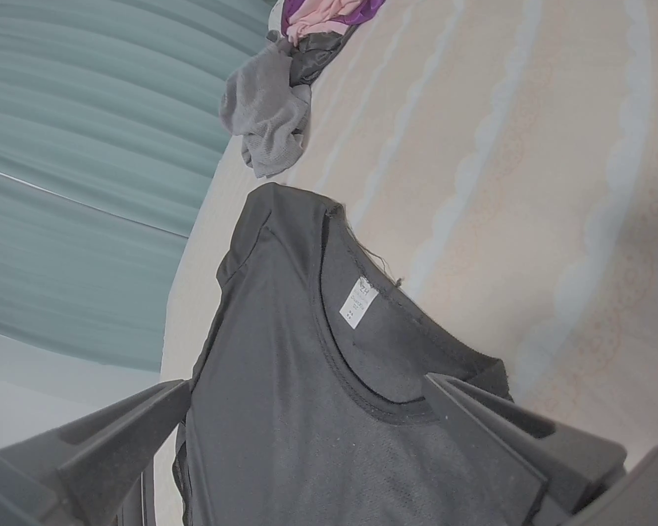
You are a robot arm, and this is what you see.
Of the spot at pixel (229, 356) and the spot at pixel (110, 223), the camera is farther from the spot at pixel (110, 223).
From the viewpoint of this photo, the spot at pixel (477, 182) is 0.129 metres away.
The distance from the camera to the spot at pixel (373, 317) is 0.164 metres.
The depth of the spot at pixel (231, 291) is 0.362 metres.
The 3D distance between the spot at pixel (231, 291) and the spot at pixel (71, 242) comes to 1.799 metres.
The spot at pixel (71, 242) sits 1.208 metres from the camera.
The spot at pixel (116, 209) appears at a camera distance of 1.265 metres.
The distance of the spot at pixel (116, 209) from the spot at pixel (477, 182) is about 1.833 metres.
